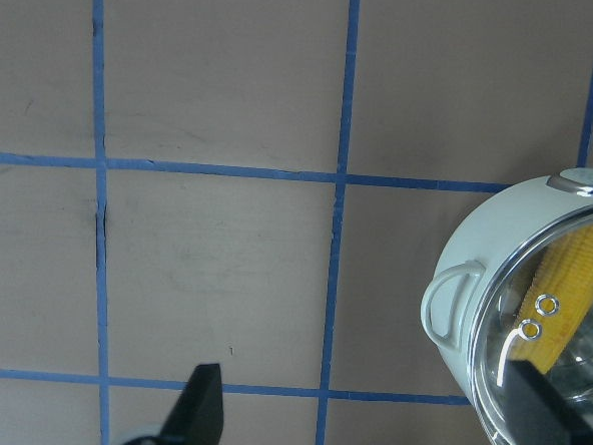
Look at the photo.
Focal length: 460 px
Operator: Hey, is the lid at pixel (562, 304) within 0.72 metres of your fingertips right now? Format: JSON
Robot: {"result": true}
